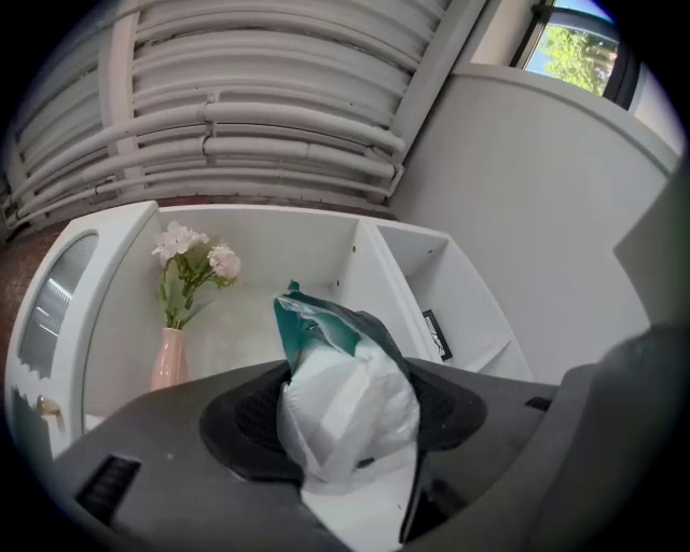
**Guess how far the pack at (345, 400) is from the lens. Report lengths in centimeters.**
Close to 6.0 centimeters.

**Guess how far the spot at (267, 248) is from the lens. Report lengths in centimeters.**
Close to 31.2 centimeters.

**Guess how far the spot at (410, 244) is from the lens. Report lengths in centimeters.**
Close to 39.0 centimeters.

**Guess how far the spot at (333, 286) is from the lens. Report lengths in centimeters.**
Close to 44.8 centimeters.

**Guess how far the spot at (254, 343) is from the lens. Report lengths in centimeters.**
Close to 32.5 centimeters.

**Guess how far the spot at (424, 353) is from the lens. Report lengths in centimeters.**
Close to 17.5 centimeters.

